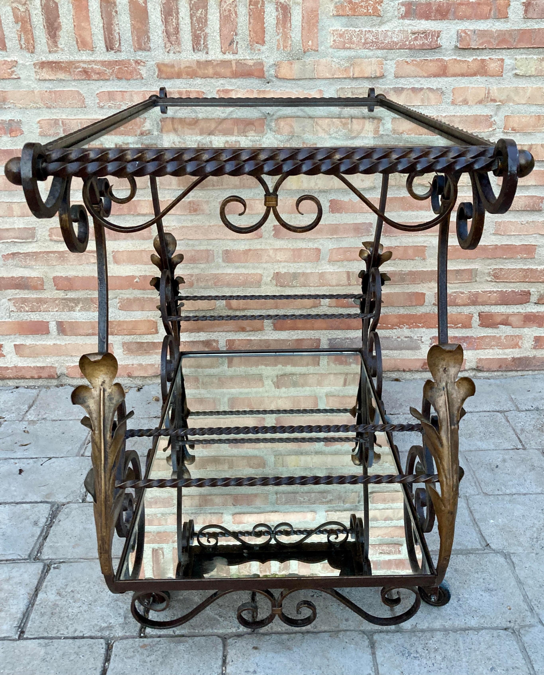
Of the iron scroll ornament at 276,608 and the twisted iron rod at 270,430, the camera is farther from the twisted iron rod.
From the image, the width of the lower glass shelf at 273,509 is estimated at 42 cm.
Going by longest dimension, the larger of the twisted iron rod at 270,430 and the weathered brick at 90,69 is the twisted iron rod.
